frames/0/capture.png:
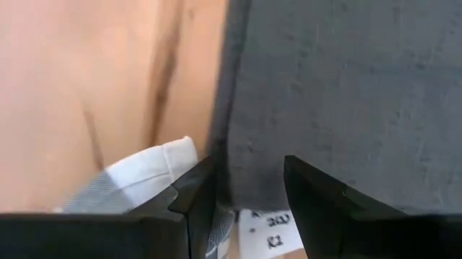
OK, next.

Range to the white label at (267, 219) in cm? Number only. 12.2
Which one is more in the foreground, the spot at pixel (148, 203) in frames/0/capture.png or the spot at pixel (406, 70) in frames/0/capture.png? spot at pixel (148, 203) in frames/0/capture.png
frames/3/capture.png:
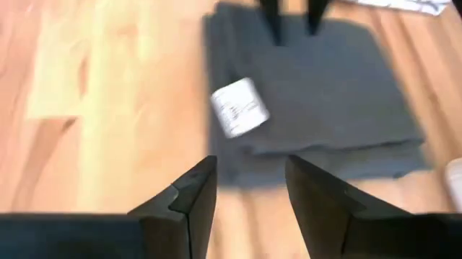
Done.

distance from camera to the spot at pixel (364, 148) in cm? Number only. 27.1
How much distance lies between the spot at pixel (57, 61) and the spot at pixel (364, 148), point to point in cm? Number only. 33.6
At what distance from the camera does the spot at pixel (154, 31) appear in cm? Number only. 25.7
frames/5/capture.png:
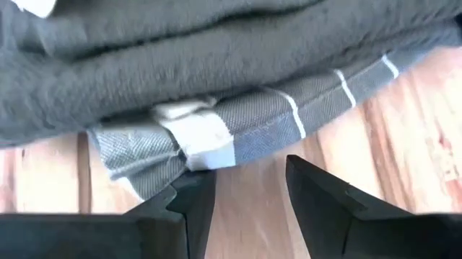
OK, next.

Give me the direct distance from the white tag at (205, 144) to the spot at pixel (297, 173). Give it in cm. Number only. 3.7
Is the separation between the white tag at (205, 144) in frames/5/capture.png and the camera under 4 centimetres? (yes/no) No
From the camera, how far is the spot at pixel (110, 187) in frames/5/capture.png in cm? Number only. 10.6
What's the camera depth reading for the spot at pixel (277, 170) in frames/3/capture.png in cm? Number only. 23.7
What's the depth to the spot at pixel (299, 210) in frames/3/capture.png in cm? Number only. 9.0
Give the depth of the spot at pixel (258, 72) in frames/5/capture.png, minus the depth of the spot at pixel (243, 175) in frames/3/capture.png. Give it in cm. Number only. -13.9
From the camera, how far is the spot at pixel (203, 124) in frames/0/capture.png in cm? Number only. 12.3
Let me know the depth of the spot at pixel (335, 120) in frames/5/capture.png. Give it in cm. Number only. 12.1
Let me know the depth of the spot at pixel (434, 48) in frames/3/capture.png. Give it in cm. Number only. 36.5
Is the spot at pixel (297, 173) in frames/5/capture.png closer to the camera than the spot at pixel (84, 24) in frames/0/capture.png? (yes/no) Yes
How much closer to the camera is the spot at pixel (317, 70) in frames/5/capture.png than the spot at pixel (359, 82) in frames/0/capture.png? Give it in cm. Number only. 2.1
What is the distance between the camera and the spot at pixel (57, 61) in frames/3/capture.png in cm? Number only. 22.1
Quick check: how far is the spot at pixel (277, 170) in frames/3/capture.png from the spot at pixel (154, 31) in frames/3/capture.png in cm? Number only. 20.1
